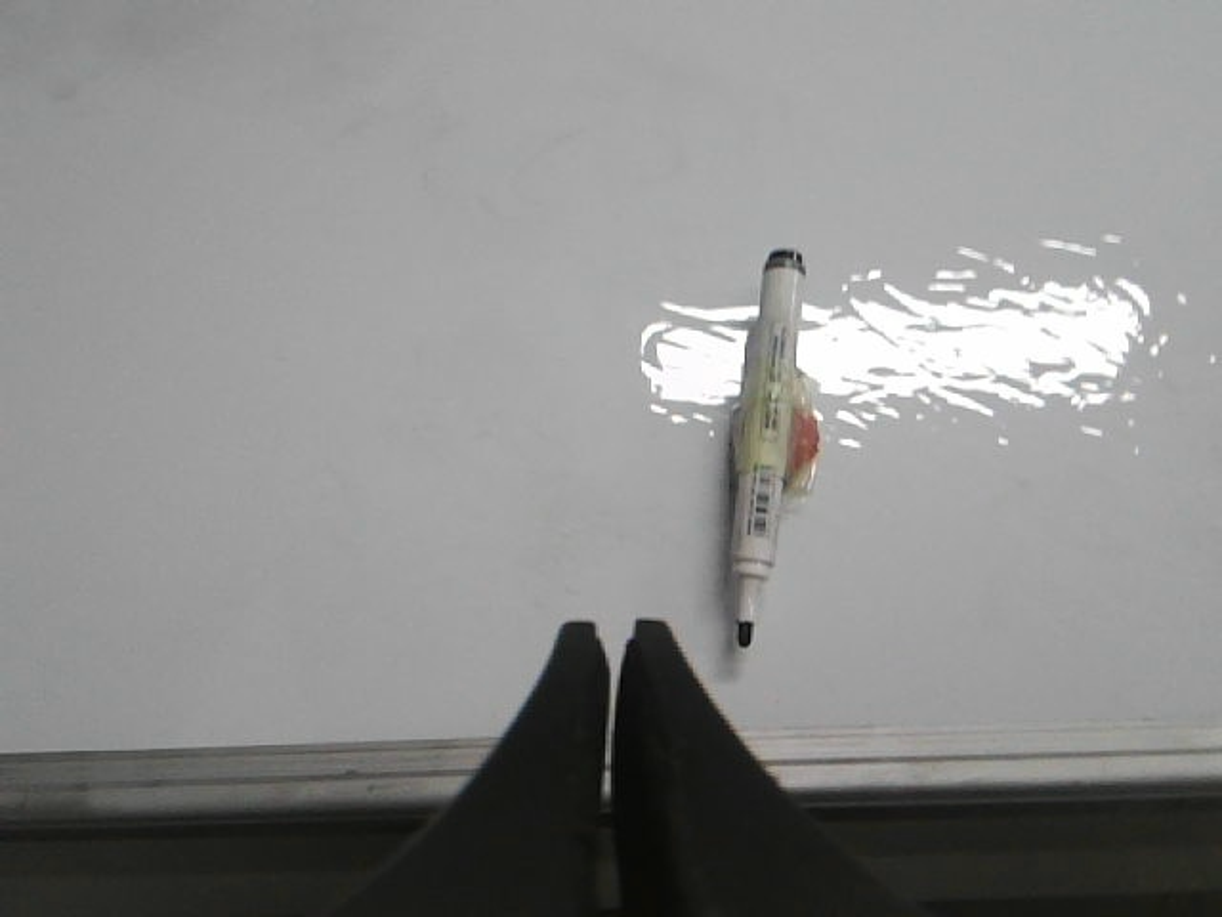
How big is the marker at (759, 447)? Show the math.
Physical size ≈ 13.7 cm
Edge pixels: (741, 644), (779, 250)
Size in the image = √((779 − 741)² + (644 − 250)²) = 396 px
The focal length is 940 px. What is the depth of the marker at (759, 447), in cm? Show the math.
Depth = focal length × physical size / size in the image = 940 × 13.7 / 396 = 32.5 cm
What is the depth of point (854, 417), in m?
0.34
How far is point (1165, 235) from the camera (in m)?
0.37
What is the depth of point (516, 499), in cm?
32.8
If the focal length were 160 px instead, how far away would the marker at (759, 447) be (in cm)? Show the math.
Depth = focal length × physical size / size in the image = 160 × 13.7 / 396 = 5.5 cm
